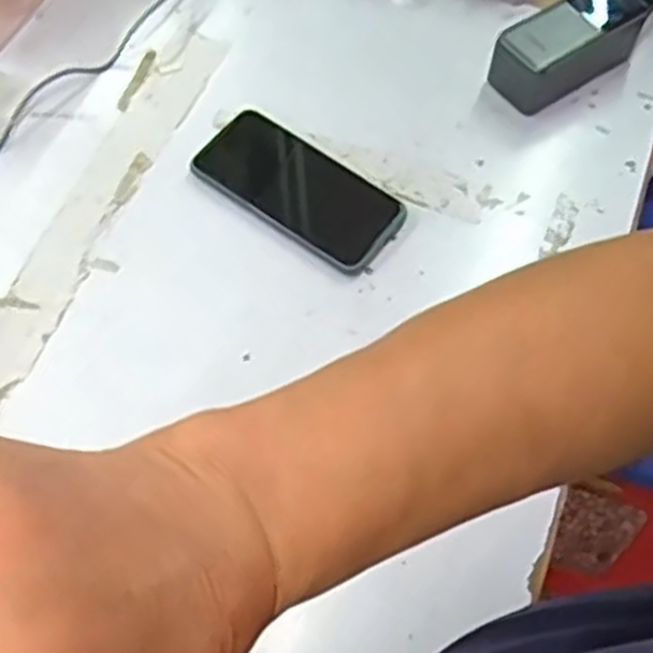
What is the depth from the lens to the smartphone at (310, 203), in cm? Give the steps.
Opposite edges: (213, 137), (384, 246)
Physical size parallel to the image plane ~ 15.5 cm
Size in the image = sqrt((384 - 213)**2 + (246 - 137)**2) = 203 px
Focal length ~ 840 px
Depth = focal length * physical size / size in the image = 840 * 15.5 / 203 = 64.1 cm
